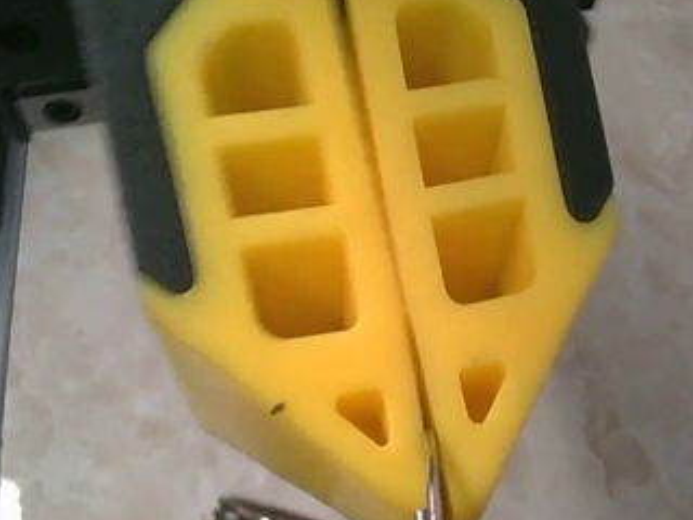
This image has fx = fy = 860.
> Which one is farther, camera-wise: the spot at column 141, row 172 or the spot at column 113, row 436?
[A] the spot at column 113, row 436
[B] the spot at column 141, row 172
[A]
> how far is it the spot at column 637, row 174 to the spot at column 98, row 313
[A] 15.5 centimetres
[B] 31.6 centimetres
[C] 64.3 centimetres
[B]
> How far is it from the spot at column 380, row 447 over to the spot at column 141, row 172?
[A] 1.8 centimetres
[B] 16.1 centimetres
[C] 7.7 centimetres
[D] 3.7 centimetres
[D]
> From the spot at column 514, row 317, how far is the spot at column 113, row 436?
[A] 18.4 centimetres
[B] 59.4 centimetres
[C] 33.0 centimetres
[C]
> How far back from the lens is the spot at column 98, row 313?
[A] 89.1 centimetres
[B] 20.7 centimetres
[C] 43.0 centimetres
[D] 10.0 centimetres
[C]
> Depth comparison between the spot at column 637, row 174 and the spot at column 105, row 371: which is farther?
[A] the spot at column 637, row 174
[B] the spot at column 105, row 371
[A]
